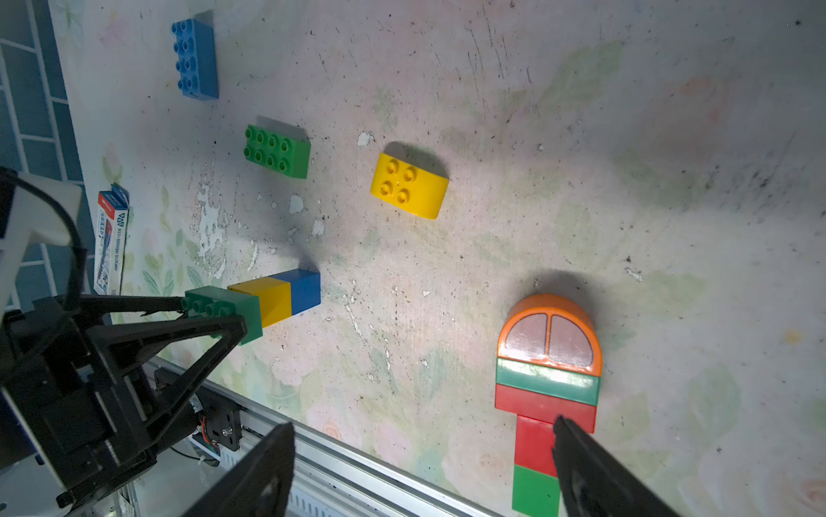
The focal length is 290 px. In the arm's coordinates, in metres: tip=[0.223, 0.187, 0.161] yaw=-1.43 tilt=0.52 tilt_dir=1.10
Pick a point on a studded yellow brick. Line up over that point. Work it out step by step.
Studded yellow brick: at (405, 185)
Where the gripper would land: (499, 306)
Gap right in the image ≈ -0.071 m
Gap up in the image ≈ 0.086 m
Image right, in the arm's axes = (cos(yaw), sin(yaw)) = (cos(-1.43), sin(-1.43)) = (0.140, -0.990)
Image up, in the arm's axes = (-sin(yaw), cos(yaw)) = (0.990, 0.140)
Move = gap right × image right + gap up × image up = -0.071 × (0.140, -0.990) + 0.086 × (0.990, 0.140) = (0.075, 0.082) m
Goal = tip + move = (0.223, 0.187) + (0.075, 0.082) = (0.298, 0.269) m
Length of the move = √(0.075² + 0.082²) = 0.111 m
Lined up before moving (within 0.02 m)? 0.111 ≥ 0.02, so no
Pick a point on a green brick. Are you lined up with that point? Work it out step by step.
Green brick: at (279, 153)
Where the gripper would land: (499, 306)
Gap right in the image ≈ -0.204 m
Gap up in the image ≈ 0.117 m
Image right, in the arm's axes = (cos(yaw), sin(yaw)) = (cos(-1.43), sin(-1.43)) = (0.140, -0.990)
Image up, in the arm's axes = (-sin(yaw), cos(yaw)) = (0.990, 0.140)
Move = gap right × image right + gap up × image up = -0.204 × (0.140, -0.990) + 0.117 × (0.990, 0.140) = (0.087, 0.218) m
Goal = tip + move = (0.223, 0.187) + (0.087, 0.218) = (0.310, 0.405) m
Length of the move = √(0.087² + 0.218²) = 0.235 m
Lined up (within 0.02 m)? 0.235 ≥ 0.02, so no
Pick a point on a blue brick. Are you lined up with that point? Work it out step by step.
Blue brick: at (193, 35)
Where the gripper would land: (499, 306)
Gap right in the image ≈ -0.312 m
Gap up in the image ≈ 0.231 m
Image right, in the arm's axes = (cos(yaw), sin(yaw)) = (cos(-1.43), sin(-1.43)) = (0.140, -0.990)
Image up, in the arm's axes = (-sin(yaw), cos(yaw)) = (0.990, 0.140)
Move = gap right × image right + gap up × image up = -0.312 × (0.140, -0.990) + 0.231 × (0.990, 0.140) = (0.185, 0.341) m
Goal = tip + move = (0.223, 0.187) + (0.185, 0.341) = (0.408, 0.528) m
Length of the move = √(0.185² + 0.341²) = 0.388 m
Lined up (within 0.02 m)? 0.388 ≥ 0.02, so no
